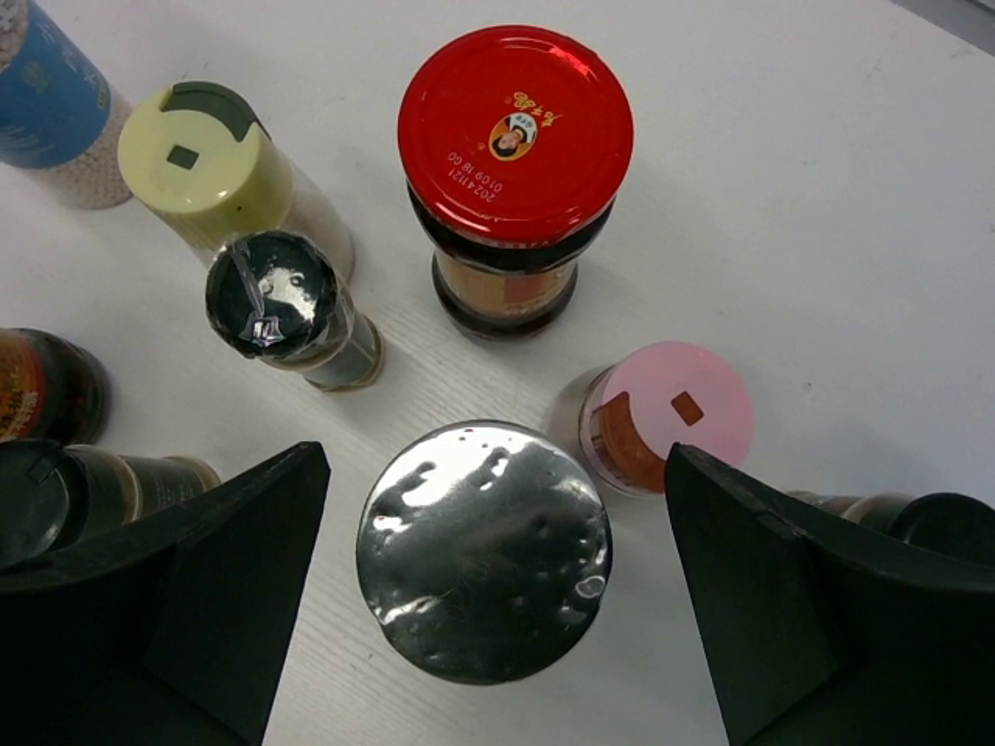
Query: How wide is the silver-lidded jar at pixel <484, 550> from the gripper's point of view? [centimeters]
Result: 5.4 centimeters.
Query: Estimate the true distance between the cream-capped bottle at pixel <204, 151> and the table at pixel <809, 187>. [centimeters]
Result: 28.0 centimeters.
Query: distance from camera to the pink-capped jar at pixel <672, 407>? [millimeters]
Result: 182 millimeters.
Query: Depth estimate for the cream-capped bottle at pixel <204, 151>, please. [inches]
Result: 7.7 inches.
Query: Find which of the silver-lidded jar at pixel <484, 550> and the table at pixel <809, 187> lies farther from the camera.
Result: The table.
